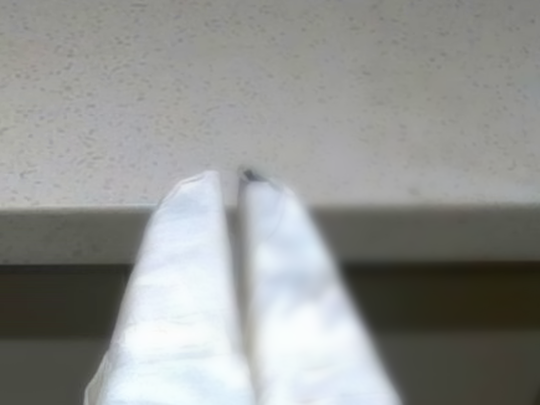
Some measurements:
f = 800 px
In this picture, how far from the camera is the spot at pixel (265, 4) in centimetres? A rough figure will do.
41
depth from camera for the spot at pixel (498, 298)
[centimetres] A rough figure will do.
37
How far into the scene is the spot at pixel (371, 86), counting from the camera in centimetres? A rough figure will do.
37
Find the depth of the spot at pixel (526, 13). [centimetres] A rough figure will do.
40
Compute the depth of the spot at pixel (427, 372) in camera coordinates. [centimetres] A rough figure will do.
41
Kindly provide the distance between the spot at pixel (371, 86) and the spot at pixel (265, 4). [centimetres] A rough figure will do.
8
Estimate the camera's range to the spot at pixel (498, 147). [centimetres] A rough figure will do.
34
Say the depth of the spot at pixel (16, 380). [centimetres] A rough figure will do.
39
